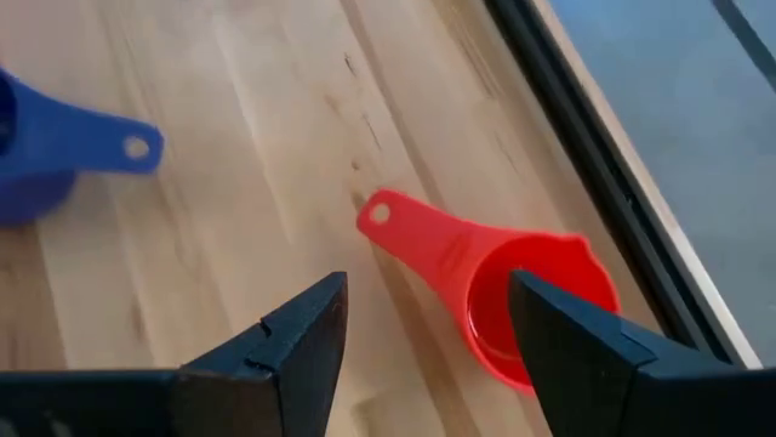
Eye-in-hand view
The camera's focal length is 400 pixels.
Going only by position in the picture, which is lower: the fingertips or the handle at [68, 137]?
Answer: The fingertips
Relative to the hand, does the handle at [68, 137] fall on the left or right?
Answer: Left
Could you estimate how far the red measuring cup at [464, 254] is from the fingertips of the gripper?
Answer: 83 millimetres
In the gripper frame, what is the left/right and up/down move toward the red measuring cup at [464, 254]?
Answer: 23 millimetres right / 26 millimetres down
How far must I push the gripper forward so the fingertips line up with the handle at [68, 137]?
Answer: 97 millimetres
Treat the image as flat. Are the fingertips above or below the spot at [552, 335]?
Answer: Above
